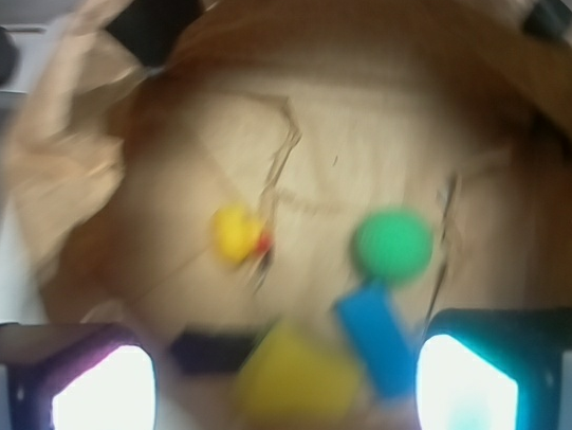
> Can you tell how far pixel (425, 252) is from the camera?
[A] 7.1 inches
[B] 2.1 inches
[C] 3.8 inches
[A]
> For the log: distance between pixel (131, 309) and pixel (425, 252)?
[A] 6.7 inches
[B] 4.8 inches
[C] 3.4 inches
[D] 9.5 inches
[A]
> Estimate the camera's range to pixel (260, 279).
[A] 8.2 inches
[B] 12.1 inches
[A]
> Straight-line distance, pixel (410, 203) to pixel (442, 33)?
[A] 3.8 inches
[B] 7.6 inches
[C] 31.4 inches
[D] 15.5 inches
[A]
